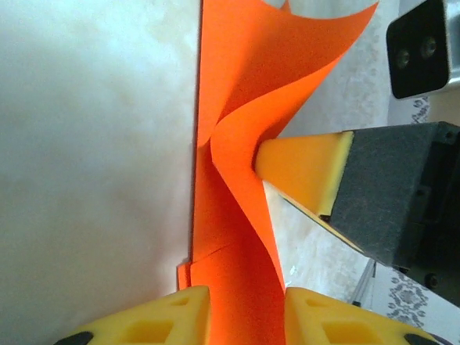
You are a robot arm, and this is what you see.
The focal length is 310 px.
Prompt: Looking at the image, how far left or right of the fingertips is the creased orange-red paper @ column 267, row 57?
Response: Right by 0.007 meters

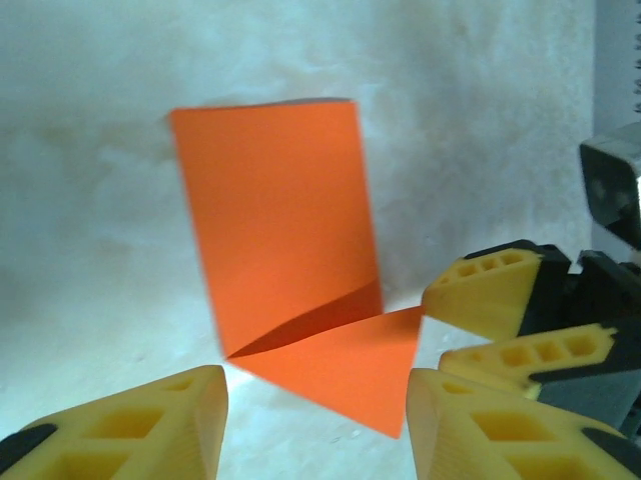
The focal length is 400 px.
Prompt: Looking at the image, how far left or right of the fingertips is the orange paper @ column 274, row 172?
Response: Left by 0.018 meters

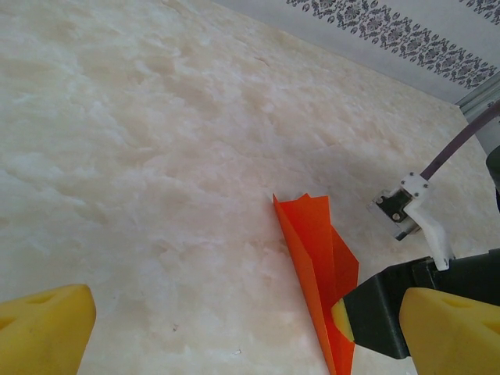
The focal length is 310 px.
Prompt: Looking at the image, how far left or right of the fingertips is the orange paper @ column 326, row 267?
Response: Right by 0.077 meters

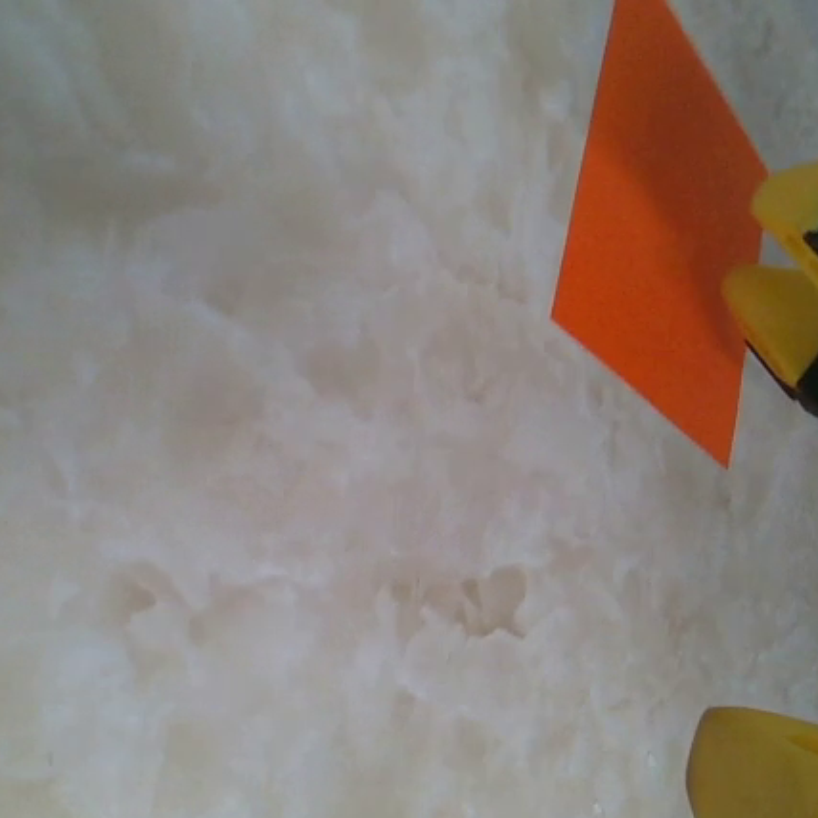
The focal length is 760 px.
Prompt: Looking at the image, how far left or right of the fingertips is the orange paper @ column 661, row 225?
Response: Right by 0.160 meters

